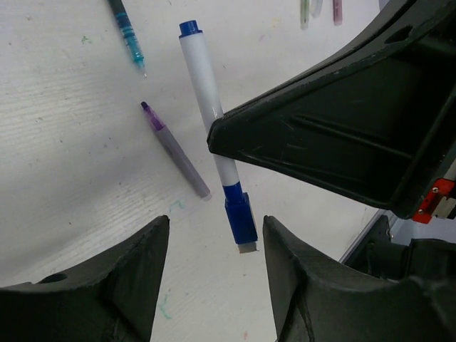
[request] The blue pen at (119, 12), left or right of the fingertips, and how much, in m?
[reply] left: 0.076 m
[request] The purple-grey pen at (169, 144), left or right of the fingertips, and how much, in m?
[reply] left: 0.045 m
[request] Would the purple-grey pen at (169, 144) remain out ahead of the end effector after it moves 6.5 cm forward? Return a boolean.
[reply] true
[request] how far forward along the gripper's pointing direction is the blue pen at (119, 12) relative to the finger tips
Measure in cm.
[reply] 14.8 cm
